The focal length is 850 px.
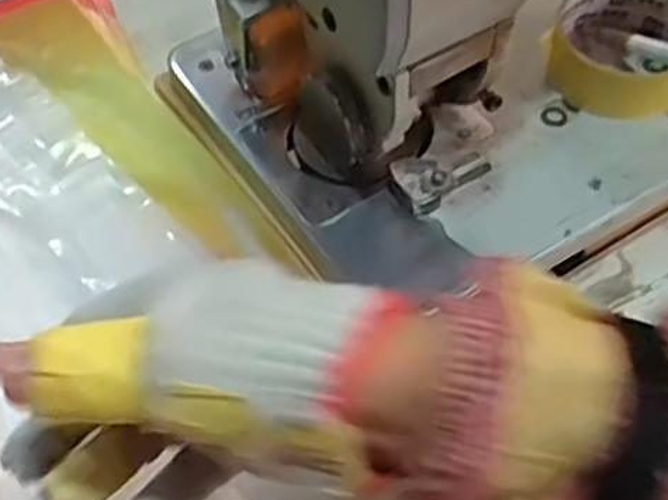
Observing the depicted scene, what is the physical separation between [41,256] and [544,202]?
0.850 feet

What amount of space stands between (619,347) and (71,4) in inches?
18.49

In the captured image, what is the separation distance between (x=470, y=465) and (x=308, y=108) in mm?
258

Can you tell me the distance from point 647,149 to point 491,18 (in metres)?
0.134

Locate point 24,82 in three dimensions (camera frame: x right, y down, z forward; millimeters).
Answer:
(-182, -98, 510)

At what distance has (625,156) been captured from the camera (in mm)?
453

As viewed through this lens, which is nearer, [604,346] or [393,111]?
[604,346]

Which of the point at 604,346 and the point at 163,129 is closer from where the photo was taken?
the point at 604,346

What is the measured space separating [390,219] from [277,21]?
11.6cm

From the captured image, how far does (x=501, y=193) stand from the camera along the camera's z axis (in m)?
0.440

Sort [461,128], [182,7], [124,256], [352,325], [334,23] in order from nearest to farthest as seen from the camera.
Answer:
1. [352,325]
2. [334,23]
3. [124,256]
4. [461,128]
5. [182,7]

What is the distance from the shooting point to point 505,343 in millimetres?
237

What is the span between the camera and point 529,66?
483 millimetres

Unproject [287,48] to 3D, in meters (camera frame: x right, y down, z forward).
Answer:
(-0.024, -0.103, 0.449)

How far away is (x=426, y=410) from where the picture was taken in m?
0.231

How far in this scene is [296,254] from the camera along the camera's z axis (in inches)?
17.55

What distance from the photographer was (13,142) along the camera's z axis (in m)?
0.484

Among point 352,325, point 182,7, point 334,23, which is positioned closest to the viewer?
point 352,325

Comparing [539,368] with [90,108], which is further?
[90,108]

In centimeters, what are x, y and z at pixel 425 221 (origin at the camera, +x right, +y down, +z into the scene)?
(4.6, -1.4, 43.5)

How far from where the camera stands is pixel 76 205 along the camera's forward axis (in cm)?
45.9

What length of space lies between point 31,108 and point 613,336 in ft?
1.231
